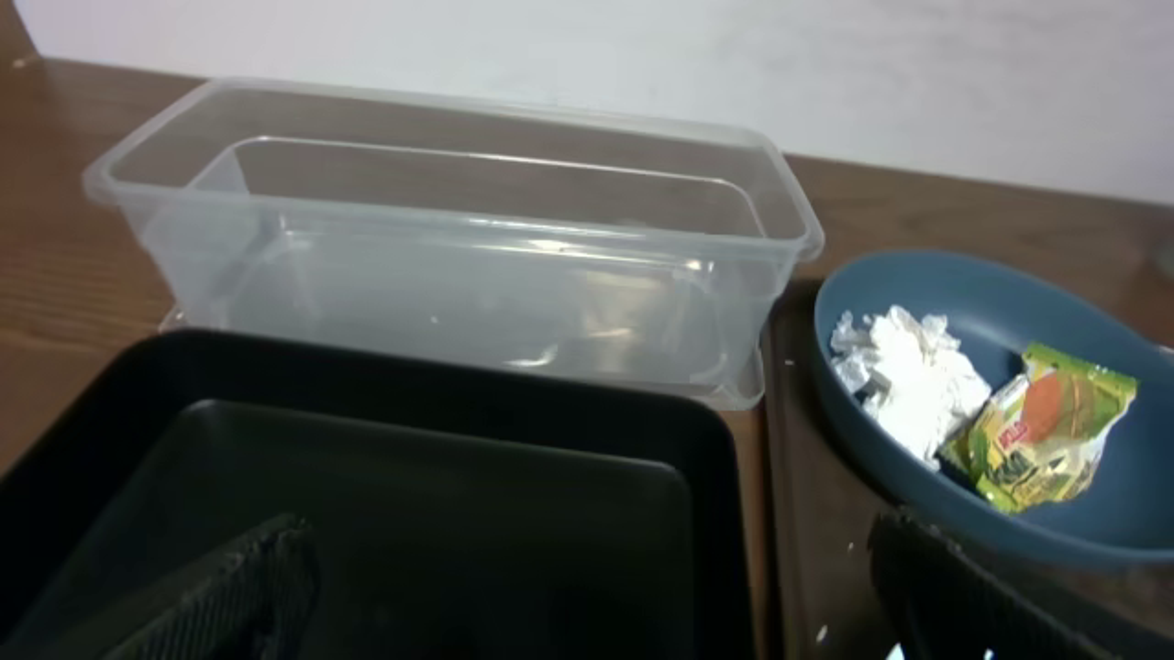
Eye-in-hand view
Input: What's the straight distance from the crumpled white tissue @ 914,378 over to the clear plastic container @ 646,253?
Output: 6.2 inches
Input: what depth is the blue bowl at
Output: 11.3 inches
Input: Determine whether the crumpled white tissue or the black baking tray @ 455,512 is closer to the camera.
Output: The black baking tray
